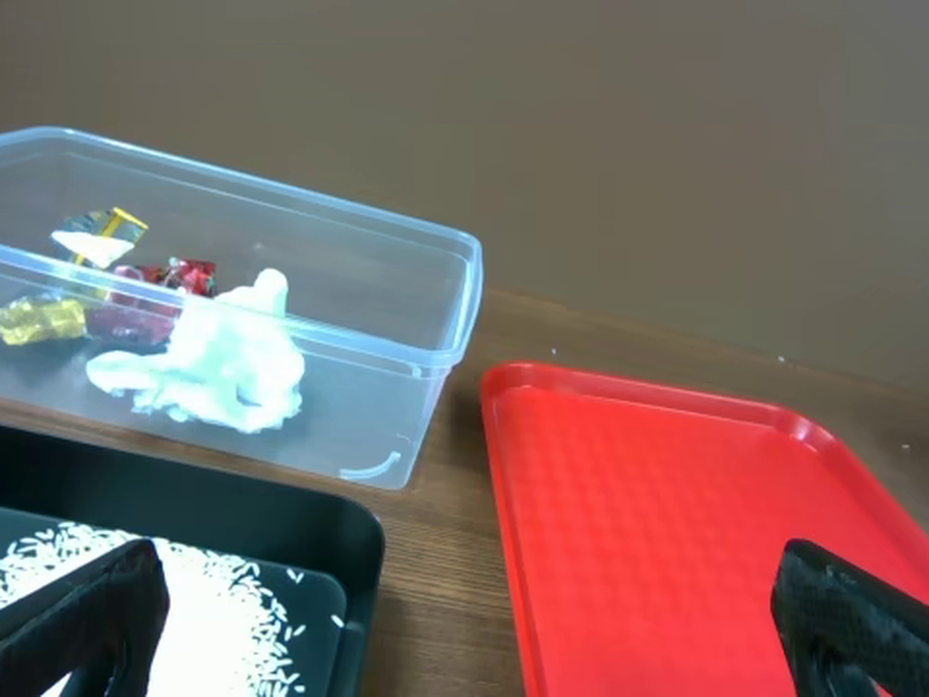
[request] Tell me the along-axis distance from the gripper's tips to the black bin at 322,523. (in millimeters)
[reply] 145
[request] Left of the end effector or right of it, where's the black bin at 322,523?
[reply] left
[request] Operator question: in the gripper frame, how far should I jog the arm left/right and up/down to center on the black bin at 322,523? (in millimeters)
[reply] left: 67, then down: 119
